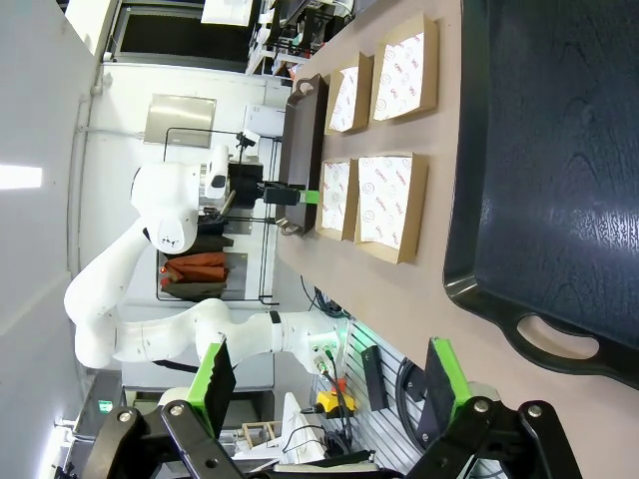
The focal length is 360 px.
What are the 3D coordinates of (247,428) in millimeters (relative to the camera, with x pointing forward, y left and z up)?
(3437, 774, -1911)

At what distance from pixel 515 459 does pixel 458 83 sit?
415 mm

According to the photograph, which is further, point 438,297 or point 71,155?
point 71,155

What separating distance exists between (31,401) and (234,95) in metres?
3.99

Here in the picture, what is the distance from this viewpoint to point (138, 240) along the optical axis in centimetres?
69.5

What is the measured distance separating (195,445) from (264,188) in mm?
602

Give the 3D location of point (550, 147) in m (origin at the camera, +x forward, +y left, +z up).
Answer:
(0.266, -0.202, 0.088)

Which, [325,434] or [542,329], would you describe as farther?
[325,434]

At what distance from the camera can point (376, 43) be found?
574mm

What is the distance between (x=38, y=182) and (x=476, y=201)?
3423 mm

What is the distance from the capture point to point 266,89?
13.860ft

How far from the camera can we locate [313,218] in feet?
2.70

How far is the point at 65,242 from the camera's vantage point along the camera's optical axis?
10.628 feet

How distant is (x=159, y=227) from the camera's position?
622 mm

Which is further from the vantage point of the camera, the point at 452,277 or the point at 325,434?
the point at 325,434

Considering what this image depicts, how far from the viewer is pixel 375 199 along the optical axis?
52.4cm

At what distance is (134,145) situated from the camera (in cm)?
380.2
